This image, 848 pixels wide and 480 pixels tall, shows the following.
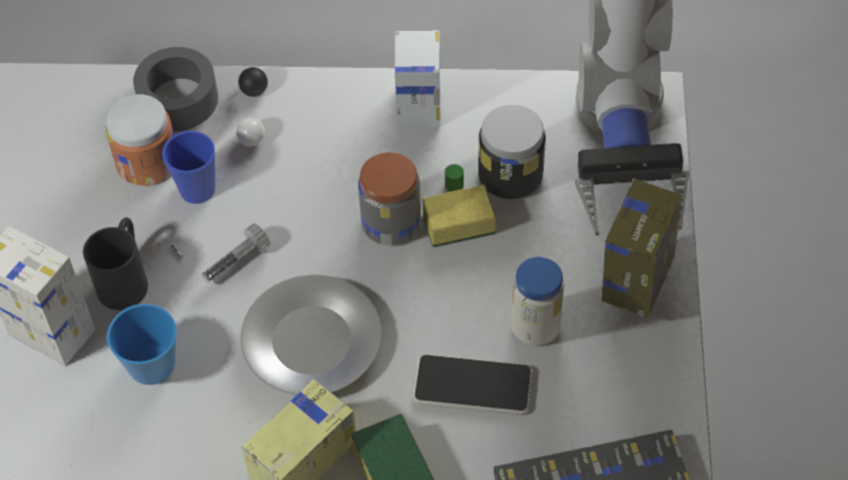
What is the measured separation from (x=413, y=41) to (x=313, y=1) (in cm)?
108.1

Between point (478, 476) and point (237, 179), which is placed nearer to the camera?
point (478, 476)

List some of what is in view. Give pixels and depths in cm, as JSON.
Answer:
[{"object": "box", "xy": [640, 247], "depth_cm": 195.0}]

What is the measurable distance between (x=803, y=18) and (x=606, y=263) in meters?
1.385

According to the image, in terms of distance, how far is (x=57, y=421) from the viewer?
2.029 metres

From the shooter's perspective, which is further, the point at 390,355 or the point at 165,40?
the point at 165,40

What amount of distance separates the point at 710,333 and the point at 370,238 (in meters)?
0.869

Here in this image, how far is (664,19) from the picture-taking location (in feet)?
6.869

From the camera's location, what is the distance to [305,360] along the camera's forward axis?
2067 millimetres

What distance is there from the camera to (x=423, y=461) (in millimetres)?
1944

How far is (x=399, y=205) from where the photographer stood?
6.858ft

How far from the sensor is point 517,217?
218.8cm

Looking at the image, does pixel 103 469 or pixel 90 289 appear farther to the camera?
pixel 90 289

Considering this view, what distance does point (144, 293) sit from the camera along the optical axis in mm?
2124

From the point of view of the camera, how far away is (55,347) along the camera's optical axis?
2.037 metres

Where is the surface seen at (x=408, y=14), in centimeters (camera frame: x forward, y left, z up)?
(322.6, 3.1, 44.6)

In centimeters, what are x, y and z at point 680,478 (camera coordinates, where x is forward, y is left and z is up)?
(195.0, -30.6, -28.5)

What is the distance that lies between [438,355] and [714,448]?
0.798 m
